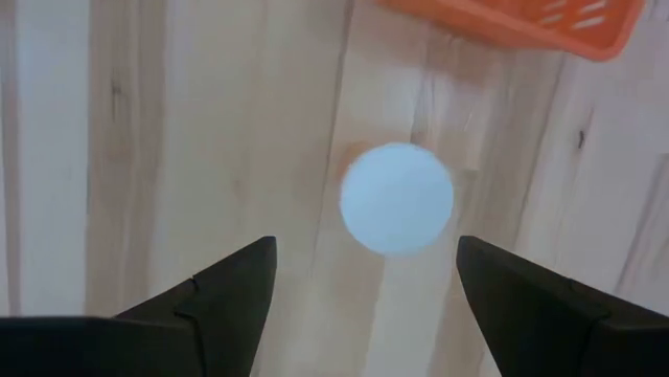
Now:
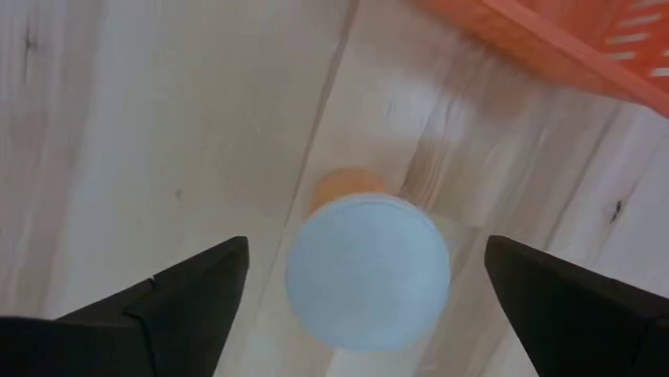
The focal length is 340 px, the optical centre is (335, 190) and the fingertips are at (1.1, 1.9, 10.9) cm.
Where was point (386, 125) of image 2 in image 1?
[388, 103]
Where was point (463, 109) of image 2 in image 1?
[444, 80]
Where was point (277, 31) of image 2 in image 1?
[293, 47]
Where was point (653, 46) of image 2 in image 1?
[572, 8]
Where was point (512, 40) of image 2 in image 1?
[467, 22]
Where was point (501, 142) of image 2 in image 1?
[478, 101]
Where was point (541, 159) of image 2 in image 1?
[513, 109]
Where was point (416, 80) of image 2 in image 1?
[405, 64]
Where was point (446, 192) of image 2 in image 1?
[443, 147]
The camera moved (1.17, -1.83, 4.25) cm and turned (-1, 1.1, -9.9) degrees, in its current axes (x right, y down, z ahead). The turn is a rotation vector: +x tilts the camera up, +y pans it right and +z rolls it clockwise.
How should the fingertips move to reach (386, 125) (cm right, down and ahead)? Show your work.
Same point in image 1: (388, 103)
Lens distortion: small
Without the rotation = (388, 103) rotated by (1, -1.1, 9.9) degrees = (396, 107)
Parallax in y = 107 − 125 = -18 px
Pixels from centre = 107 − 190 = -83 px
Depth = (focal length × move down − pixels from centre × move ahead) / parallax = (340 × (-1.83) − (-83) × 4.25) / (-18) = (-622.2 − (-352.75)) / (-18) = -269.45 / (-18) = 15.0 cm
Right of the camera = (x − centre x) × depth / focal length = (386 − 335) × 15.0 / 340 = 2.2 cm
Down from the camera = (y − centre y) × depth / focal length = (125 − 190) × 15.0 / 340 = -2.9 cm
Offset = (right, down, depth) − fingertips = (2.2, -2.9, 15.0) − (1.1, 1.9, 10.9) = (1.1, -4.8, 4.1) cm
Would closing now pinch that exact spot? no
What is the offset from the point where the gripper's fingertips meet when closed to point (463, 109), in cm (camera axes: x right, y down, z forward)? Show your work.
Same point in image 1: (444, 80)
Lens distortion: small
Without the rotation = (444, 80) rotated by (1, -1.1, 9.9) degrees = (455, 94)
Parallax in y = 94 − 109 = -15 px
Pixels from centre = 94 − 190 = -96 px
Depth = (focal length × move down − pixels from centre × move ahead) / parallax = (340 × (-1.83) − (-96) × 4.25) / (-15) = (-622.2 − (-408)) / (-15) = -214.2 / (-15) = 14.3 cm
Right of the camera = (x − centre x) × depth / focal length = (463 − 335) × 14.3 / 340 = 5.4 cm
Down from the camera = (y − centre y) × depth / focal length = (109 − 190) × 14.3 / 340 = -3.4 cm
Offset = (right, down, depth) − fingertips = (5.4, -3.4, 14.3) − (1.1, 1.9, 10.9) = (4.3, -5.3, 3.4) cm
Would closing now pinch that exact spot? no
